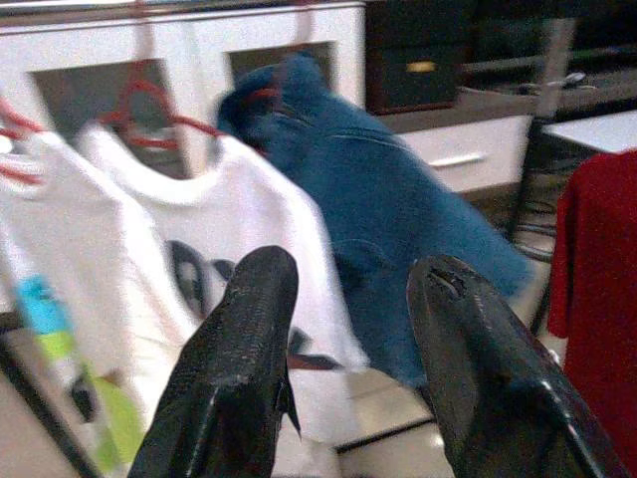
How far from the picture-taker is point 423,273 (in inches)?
3.49

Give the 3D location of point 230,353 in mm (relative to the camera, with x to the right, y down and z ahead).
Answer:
(-14, 18, 63)

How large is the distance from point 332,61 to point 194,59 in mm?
278

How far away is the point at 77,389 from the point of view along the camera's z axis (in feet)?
1.68

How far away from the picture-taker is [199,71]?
2.557 ft

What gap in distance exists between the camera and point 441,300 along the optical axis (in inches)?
3.10

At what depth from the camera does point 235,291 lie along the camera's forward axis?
0.08 metres

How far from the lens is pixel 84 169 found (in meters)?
0.32

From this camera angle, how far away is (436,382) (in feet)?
0.27

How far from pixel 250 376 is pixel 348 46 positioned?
89.8cm

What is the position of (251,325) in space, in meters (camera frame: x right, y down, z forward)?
(-0.012, 0.014, 0.067)

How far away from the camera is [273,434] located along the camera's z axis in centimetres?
7.3

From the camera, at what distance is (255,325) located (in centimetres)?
6.7

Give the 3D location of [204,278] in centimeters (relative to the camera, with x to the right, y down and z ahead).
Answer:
(-10.1, 3.3, 34.3)
